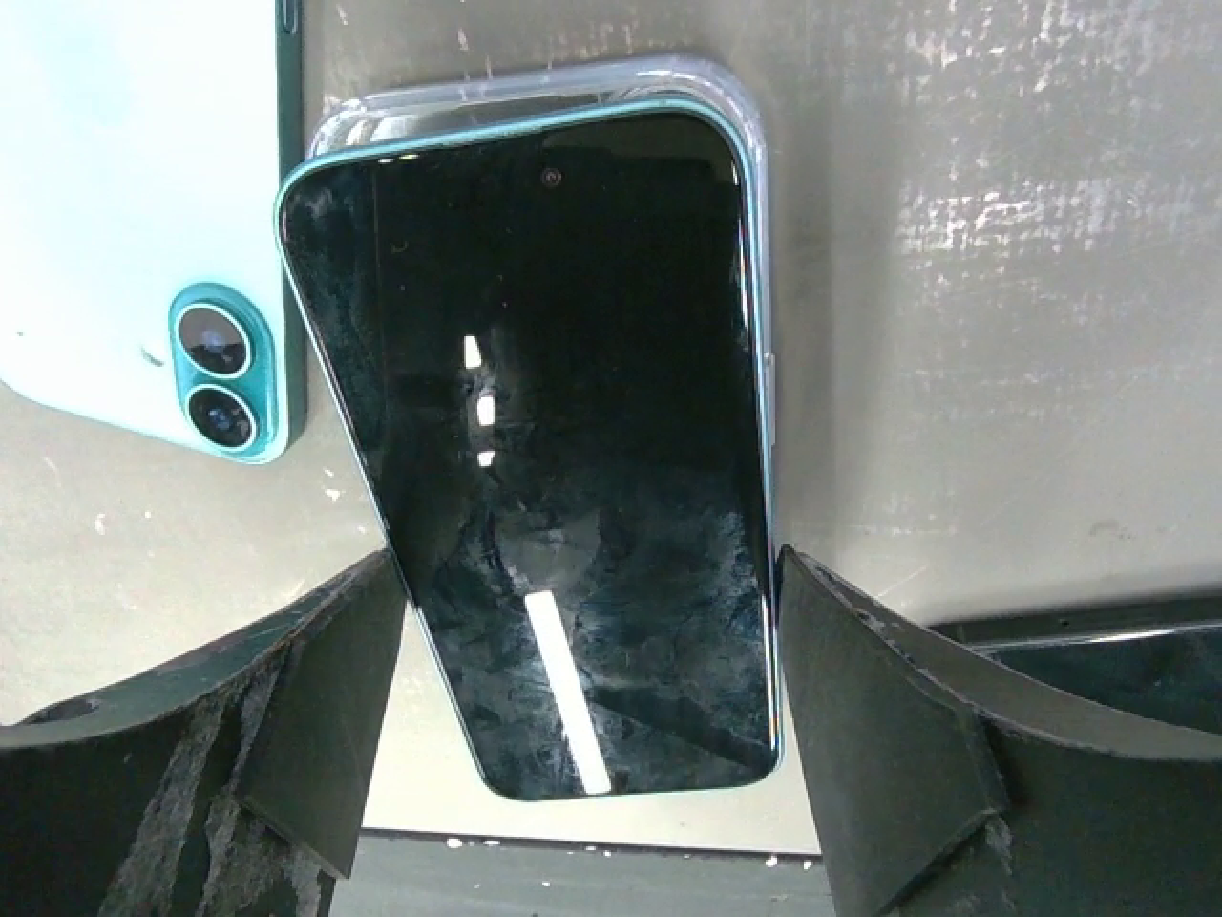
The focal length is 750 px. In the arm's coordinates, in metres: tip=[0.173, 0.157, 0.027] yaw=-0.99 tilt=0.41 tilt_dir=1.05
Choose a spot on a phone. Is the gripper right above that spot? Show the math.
Phone: at (527, 291)
Going straight down, the gripper lands at: (592, 566)
Error right in the image ≈ -0.008 m
Error up in the image ≈ 0.058 m
Image right, in the arm's axes = (cos(yaw), sin(yaw)) = (cos(-0.99), sin(-0.99)) = (0.549, -0.836)
Image up, in the arm's axes = (-sin(yaw), cos(yaw)) = (0.836, 0.549)
Move = error right · image right + error up · image up = -0.008 · (0.549, -0.836) + 0.058 · (0.836, 0.549) = (0.044, 0.039) m
Target = tip + move = (0.173, 0.157) + (0.044, 0.039) = (0.217, 0.196) m
Length of the move = √(0.044² + 0.039²) = 0.059 m
Lined up (within 0.02 m)? 0.059 ≥ 0.02, so no
